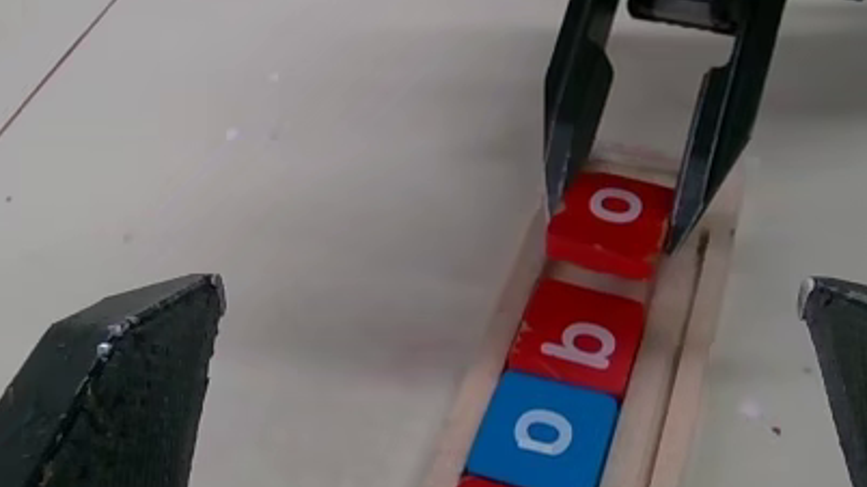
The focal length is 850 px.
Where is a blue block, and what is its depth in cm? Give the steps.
Position in the image: (544, 442)
Edges: (486, 417), (605, 456)
Apparent span = sqrt((605 - 486)**2 + (456 - 417)**2) = 125 px
Physical span ~ 3.1 cm
Distance from the camera = focal length * physical span / apparent span = 850 * 3.1 / 125 = 21.1 cm
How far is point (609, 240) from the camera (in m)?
0.233
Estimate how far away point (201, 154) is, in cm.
29.9
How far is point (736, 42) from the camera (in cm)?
22.4
